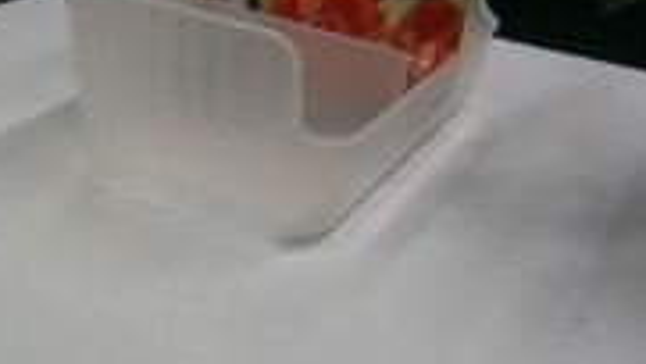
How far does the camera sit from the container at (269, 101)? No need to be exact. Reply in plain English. In camera coordinates, the container at (269, 101) has a depth of 29 centimeters.
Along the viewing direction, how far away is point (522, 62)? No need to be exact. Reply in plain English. The range from the camera to point (522, 62) is 56 centimeters.
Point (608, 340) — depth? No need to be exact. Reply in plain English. In this image, the depth of point (608, 340) is roughly 30 centimeters.
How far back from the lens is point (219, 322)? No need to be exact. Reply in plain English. Point (219, 322) is at a depth of 28 centimeters.
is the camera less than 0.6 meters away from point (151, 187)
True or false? True
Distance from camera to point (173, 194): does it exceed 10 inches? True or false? True
